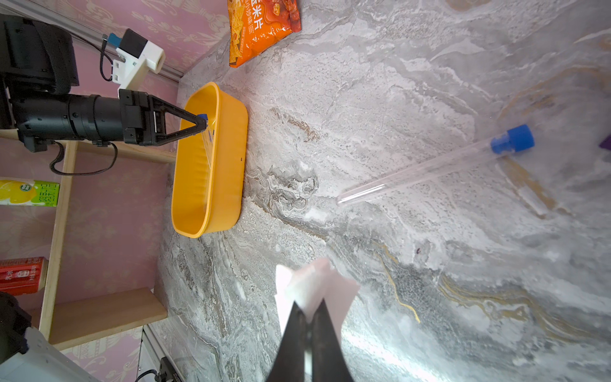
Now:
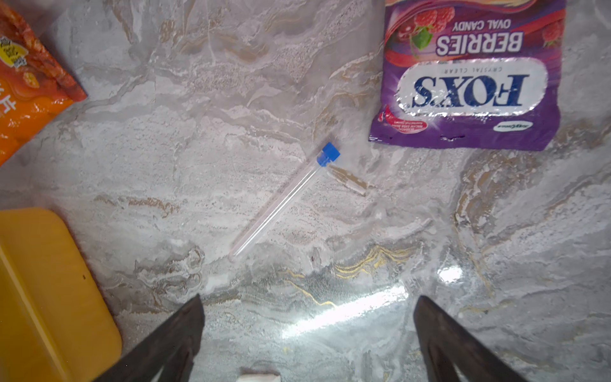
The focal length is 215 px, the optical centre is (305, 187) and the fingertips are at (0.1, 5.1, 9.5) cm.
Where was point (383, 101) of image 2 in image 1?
out of view
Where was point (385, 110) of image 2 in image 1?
out of view
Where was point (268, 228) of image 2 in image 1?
[385, 192]
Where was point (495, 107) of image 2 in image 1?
out of view
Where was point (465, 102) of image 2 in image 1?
out of view
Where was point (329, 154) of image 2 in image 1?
[515, 139]
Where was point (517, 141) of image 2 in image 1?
out of view
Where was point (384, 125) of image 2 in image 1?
out of view
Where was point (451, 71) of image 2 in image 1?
out of view
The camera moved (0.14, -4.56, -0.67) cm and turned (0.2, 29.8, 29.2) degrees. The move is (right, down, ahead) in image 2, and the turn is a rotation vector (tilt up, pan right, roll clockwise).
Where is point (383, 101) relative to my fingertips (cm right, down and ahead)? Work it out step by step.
Same point in image 1: out of view, so can't triangulate
Estimated depth ≈ 16.8 cm
Right of the camera ≈ 6.1 cm
Down from the camera ≈ -6.3 cm
Offset = (right, down, depth) − fingertips = (6.1, -6.3, 16.8) − (0.1, 5.1, 9.5) = (6.0, -11.4, 7.3) cm
Between the fingers? no
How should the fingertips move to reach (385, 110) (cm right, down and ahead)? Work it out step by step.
Same point in image 1: out of view, so can't triangulate
Estimated depth ≈ 17.1 cm
Right of the camera ≈ 6.4 cm
Down from the camera ≈ -5.7 cm
Offset = (right, down, depth) − fingertips = (6.4, -5.7, 17.1) − (0.1, 5.1, 9.5) = (6.3, -10.8, 7.6) cm
Between the fingers? no
